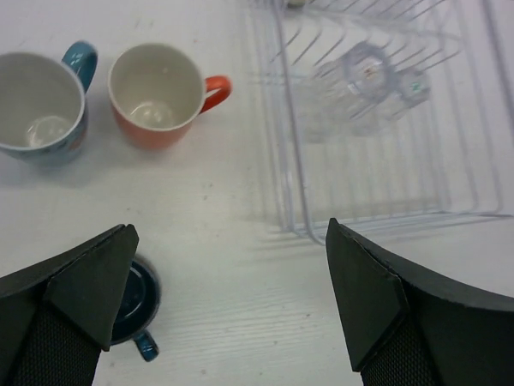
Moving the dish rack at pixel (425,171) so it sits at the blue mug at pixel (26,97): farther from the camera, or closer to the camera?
Closer.
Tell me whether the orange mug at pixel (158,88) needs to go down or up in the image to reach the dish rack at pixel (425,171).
Down.
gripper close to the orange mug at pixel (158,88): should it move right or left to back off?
Right.
